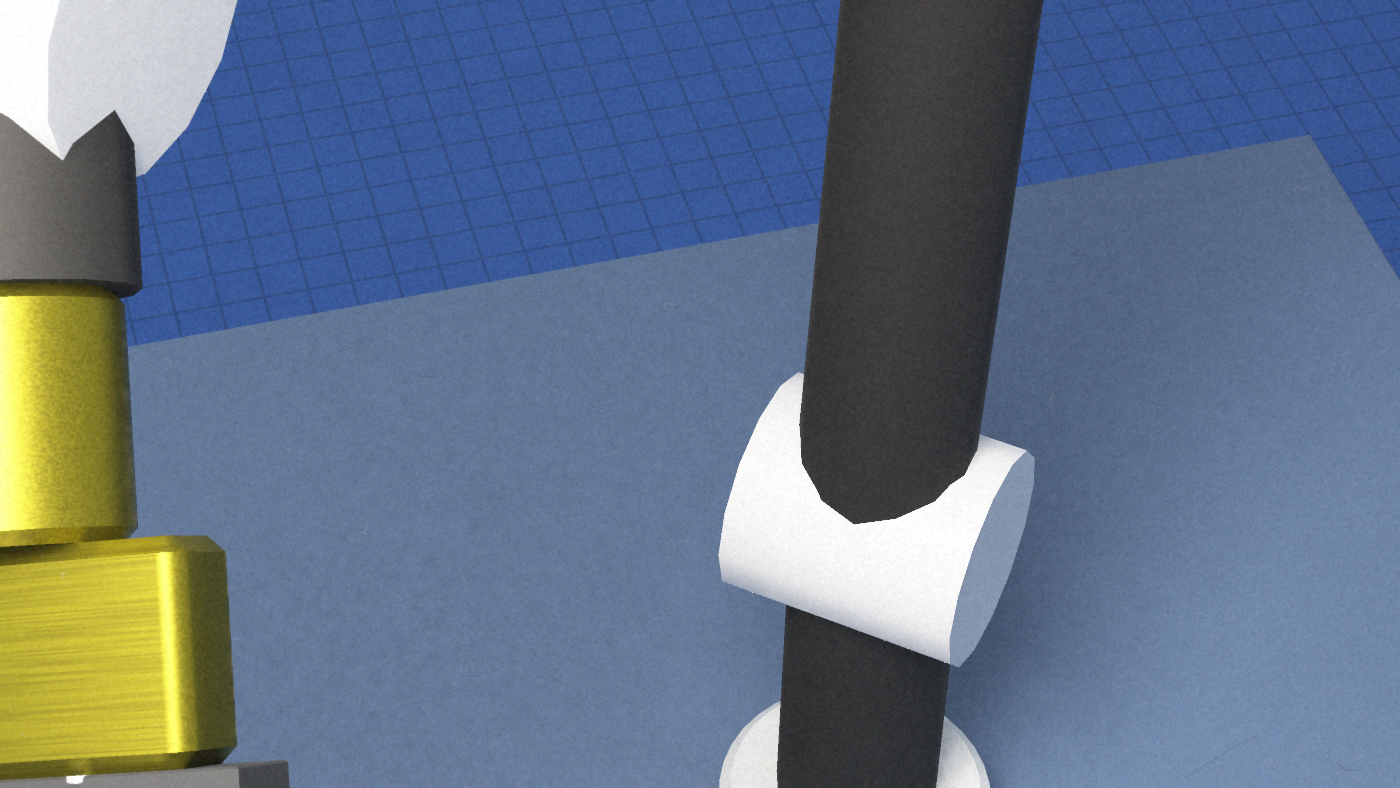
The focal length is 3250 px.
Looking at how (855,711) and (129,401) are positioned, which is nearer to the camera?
(129,401)

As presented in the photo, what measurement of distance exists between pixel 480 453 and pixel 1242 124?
1470 millimetres

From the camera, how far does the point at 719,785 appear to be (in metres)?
1.166

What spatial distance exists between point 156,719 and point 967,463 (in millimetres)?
438

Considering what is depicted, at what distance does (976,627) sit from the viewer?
41.77 inches

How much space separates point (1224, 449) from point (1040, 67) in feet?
4.650

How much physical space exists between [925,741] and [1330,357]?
0.344 metres

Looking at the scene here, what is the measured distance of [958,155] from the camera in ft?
3.045

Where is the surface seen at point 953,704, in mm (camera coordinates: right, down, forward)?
(96, 118, 1233)

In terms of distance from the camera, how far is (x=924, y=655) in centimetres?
107.6

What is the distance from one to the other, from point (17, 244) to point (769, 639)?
65.1 cm

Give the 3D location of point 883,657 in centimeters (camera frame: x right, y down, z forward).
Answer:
(6.0, 8.7, 106.7)

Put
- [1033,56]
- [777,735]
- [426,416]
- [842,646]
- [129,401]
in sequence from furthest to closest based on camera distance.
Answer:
[426,416]
[777,735]
[842,646]
[1033,56]
[129,401]

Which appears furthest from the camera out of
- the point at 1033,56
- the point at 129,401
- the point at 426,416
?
the point at 426,416

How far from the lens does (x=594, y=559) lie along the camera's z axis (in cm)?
128.1

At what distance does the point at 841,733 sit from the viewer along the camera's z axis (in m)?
1.098

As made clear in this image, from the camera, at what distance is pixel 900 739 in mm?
1102

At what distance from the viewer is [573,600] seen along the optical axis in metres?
1.266

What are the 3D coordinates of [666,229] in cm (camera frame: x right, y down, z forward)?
(-2.6, -13.0, 256.7)

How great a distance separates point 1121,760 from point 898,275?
1.071 feet

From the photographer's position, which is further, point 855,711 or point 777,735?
point 777,735

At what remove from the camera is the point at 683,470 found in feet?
4.317
